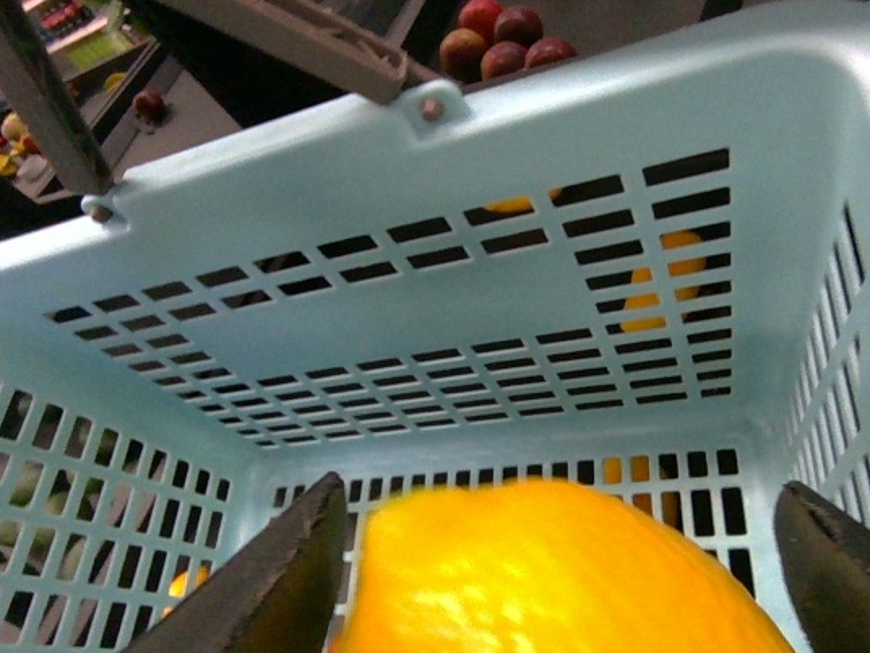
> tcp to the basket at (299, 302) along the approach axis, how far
Estimated 16.2 cm.
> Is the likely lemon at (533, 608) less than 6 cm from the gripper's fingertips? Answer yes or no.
yes
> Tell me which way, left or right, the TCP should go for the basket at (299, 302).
For the basket at (299, 302), it's left.
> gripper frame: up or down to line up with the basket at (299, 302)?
Shift down.
